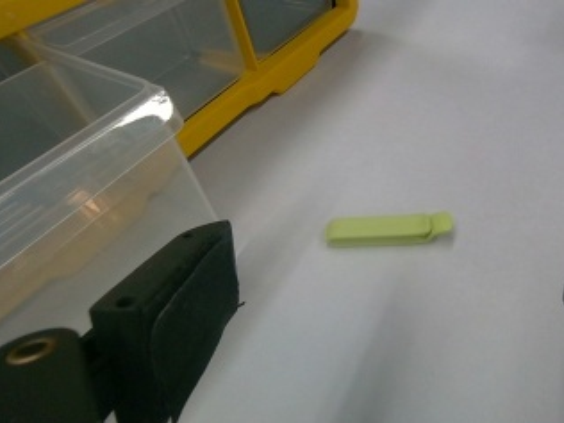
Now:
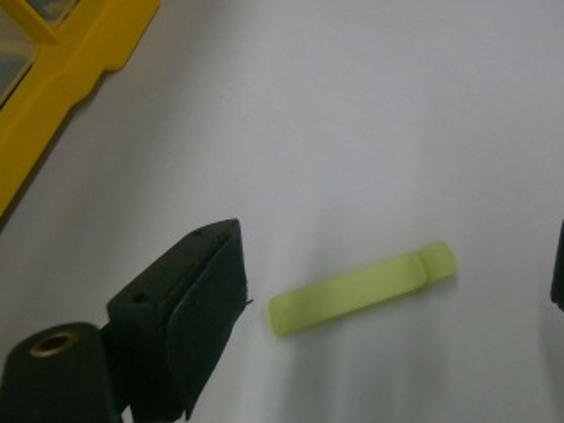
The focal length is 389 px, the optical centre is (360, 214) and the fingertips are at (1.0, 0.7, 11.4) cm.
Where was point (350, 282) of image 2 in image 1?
[381, 221]
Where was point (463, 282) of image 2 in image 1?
[457, 244]
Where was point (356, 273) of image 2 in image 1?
[386, 217]
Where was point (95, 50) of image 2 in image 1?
[273, 78]
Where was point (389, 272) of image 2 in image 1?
[407, 221]
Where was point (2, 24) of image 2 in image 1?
[234, 56]
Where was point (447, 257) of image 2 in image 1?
[447, 221]
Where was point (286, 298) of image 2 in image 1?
[340, 222]
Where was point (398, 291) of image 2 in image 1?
[409, 233]
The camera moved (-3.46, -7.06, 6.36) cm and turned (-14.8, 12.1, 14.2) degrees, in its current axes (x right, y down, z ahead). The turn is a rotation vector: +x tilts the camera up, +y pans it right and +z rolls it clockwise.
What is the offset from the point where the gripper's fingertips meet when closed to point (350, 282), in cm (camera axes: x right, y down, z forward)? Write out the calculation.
Match in image 1: (381, 221)
Lens distortion: small
Corrected for the turn = (381, 221) rotated by (14.8, -12.1, -14.2) degrees = (286, 124)
Shift in y = 124 - 282 = -158 px
Pixels from centre = 124 - 214 = -90 px
Depth = (focal length * move down - pixels from centre * move ahead) / shift = (389 * (-7.06) - (-90) * 6.36) / (-158) = (-2746.34 - (-572.4)) / (-158) = -2173.94 / (-158) = 13.8 cm
Right of the camera = (x - centre x) * depth / focal length = (350 - 360) * 13.8 / 389 = -0.4 cm
Down from the camera = (y - centre y) * depth / focal length = (282 - 214) * 13.8 / 389 = 2.4 cm
From the fingertips = (right, down, depth) - fingertips = (-0.4, 2.4, 13.8) - (1.0, 0.7, 11.4) = (-1.4, 1.7, 2.4) cm
Is that point where the fingertips would close? no
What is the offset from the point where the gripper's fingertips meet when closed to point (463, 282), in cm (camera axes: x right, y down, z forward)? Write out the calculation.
Match in image 1: (457, 244)
Lens distortion: small
Corrected for the turn = (457, 244) rotated by (14.8, -12.1, -14.2) degrees = (366, 129)
Shift in y = 129 - 282 = -153 px
Pixels from centre = 129 - 214 = -85 px
Depth = (focal length * move down - pixels from centre * move ahead) / shift = (389 * (-7.06) - (-85) * 6.36) / (-153) = (-2746.34 - (-540.6)) / (-153) = -2205.74 / (-153) = 14.4 cm
Right of the camera = (x - centre x) * depth / focal length = (463 - 360) * 14.4 / 389 = 3.8 cm
Down from the camera = (y - centre y) * depth / focal length = (282 - 214) * 14.4 / 389 = 2.5 cm
From the fingertips = (right, down, depth) - fingertips = (3.8, 2.5, 14.4) - (1.0, 0.7, 11.4) = (2.8, 1.8, 3.0) cm
Is that point where the fingertips would close? no
